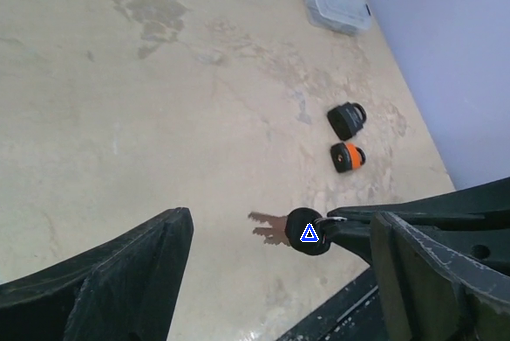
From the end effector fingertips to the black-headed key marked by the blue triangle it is 77 millimetres.
